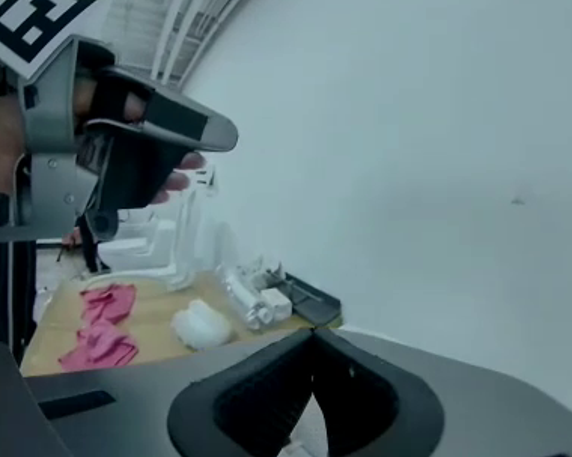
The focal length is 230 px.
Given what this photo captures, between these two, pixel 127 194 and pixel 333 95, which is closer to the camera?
pixel 127 194

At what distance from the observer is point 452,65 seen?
352 mm

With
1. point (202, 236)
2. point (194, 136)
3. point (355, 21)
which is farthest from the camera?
point (202, 236)

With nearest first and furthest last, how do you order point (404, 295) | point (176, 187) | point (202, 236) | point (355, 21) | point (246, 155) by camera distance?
point (176, 187) → point (404, 295) → point (355, 21) → point (246, 155) → point (202, 236)

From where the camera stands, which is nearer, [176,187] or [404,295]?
[176,187]

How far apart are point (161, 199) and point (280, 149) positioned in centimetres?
76.5

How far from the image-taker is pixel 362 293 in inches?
22.96

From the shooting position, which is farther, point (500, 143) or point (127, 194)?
point (500, 143)

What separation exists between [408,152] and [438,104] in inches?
5.07

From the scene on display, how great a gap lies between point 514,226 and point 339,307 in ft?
1.612

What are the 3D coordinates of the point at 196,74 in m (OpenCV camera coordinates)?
(-1.087, -1.794, 2.300)

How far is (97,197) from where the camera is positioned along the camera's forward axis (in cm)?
14.9

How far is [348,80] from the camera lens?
59.6 cm

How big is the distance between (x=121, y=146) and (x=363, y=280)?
0.580 metres

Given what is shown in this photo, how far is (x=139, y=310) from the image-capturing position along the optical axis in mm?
608

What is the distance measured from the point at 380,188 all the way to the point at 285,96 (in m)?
0.611

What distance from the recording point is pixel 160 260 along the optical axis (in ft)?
5.907

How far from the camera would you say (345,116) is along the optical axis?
613 millimetres

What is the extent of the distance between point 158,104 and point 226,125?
0.053m

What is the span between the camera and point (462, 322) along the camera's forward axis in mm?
367

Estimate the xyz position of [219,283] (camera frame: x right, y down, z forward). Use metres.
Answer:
(-0.255, 0.208, 0.845)

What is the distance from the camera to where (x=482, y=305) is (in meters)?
0.338

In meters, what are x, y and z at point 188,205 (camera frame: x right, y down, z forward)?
(-0.573, -0.134, 1.299)
